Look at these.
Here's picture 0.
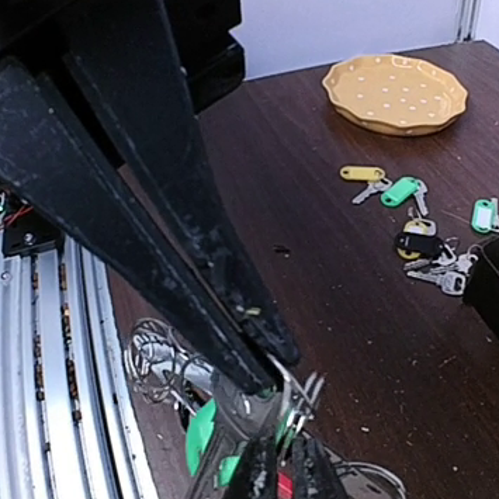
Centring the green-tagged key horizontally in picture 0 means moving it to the left.
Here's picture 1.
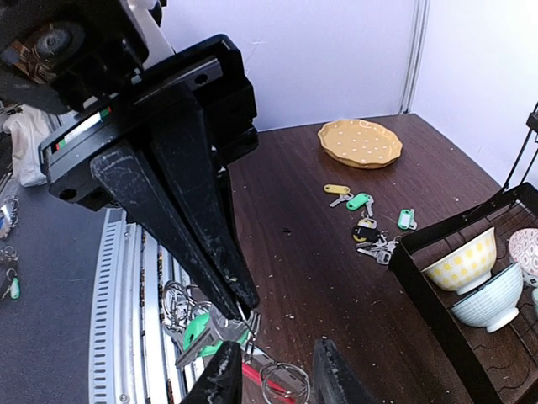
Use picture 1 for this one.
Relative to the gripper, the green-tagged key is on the right.
